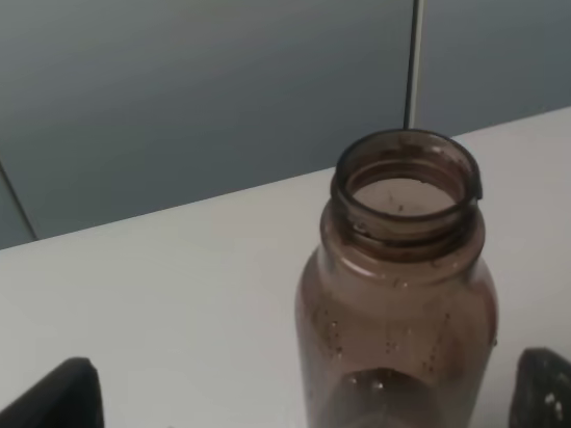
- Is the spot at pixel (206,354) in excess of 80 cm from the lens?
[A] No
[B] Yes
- A
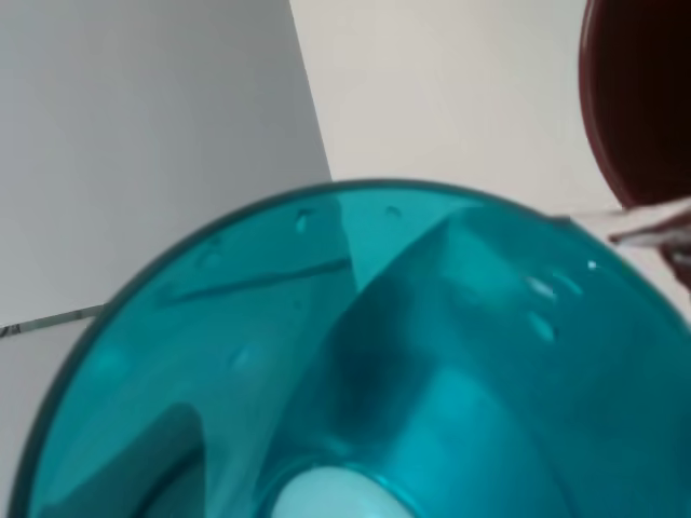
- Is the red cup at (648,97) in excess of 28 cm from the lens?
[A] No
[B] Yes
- A
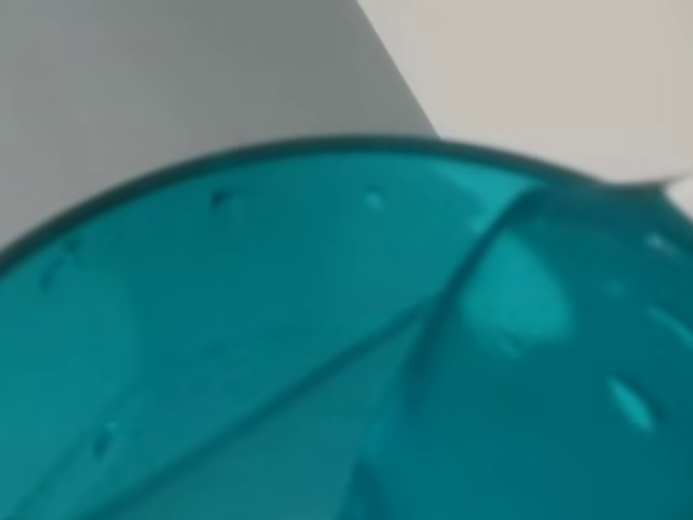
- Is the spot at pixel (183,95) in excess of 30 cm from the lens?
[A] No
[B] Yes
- B
